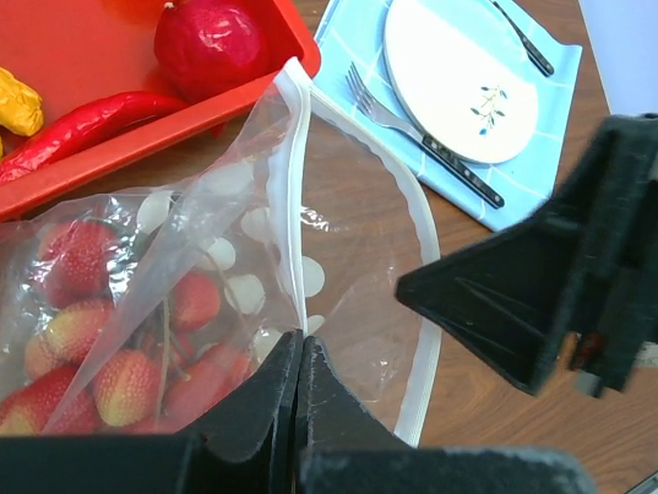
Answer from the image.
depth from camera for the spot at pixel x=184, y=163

36.1 cm.

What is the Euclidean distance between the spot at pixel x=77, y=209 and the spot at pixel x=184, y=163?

9.4 cm.

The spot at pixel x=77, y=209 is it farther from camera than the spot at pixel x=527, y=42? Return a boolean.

False

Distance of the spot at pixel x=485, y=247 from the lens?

18.8 cm.

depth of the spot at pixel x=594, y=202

15.4 cm.

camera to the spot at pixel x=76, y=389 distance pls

23.9 cm.

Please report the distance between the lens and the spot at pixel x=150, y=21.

36.7 cm.

